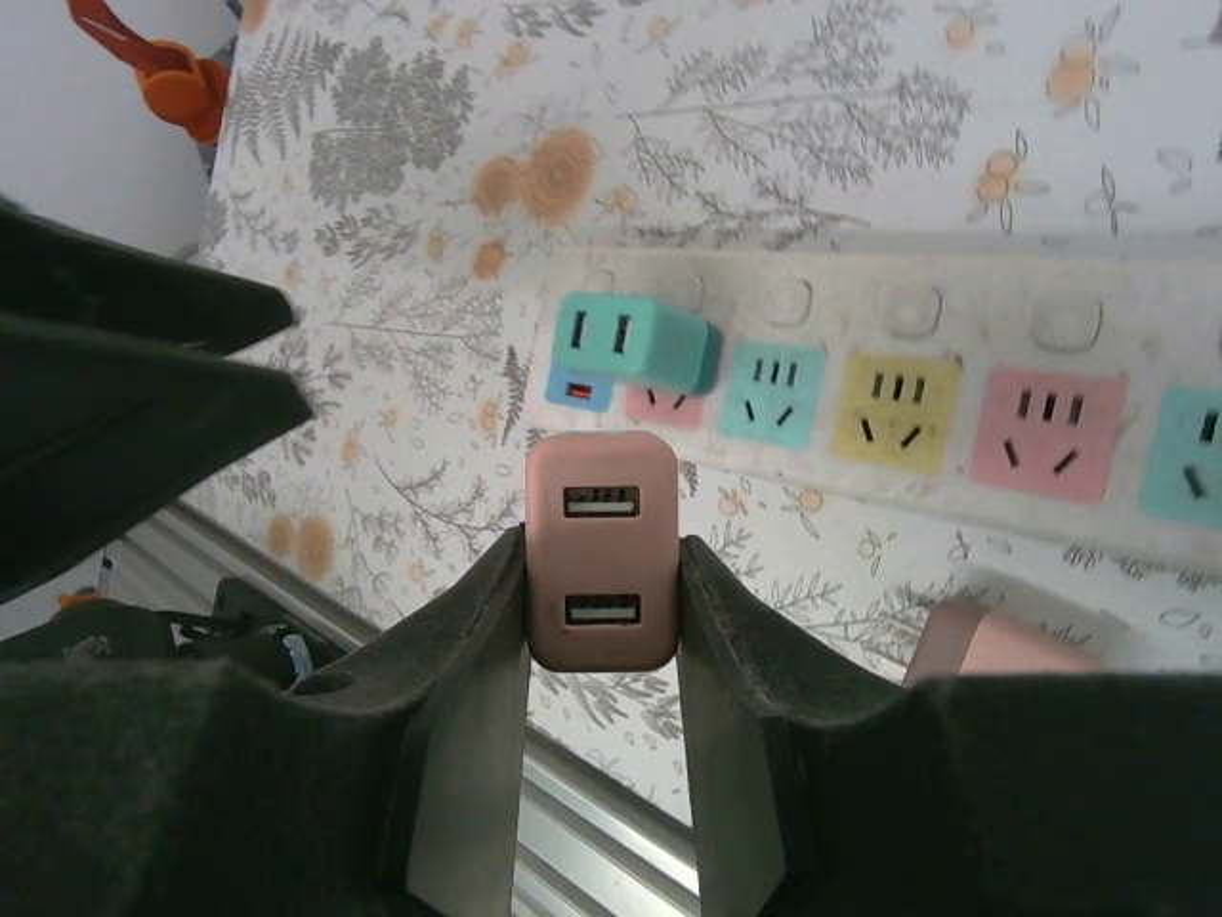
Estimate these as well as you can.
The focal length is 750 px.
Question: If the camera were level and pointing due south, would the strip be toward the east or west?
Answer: west

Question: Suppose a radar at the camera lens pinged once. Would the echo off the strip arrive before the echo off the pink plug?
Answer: no

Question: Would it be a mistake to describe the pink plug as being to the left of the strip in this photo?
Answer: no

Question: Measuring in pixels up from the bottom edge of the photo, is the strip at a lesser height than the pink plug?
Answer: no

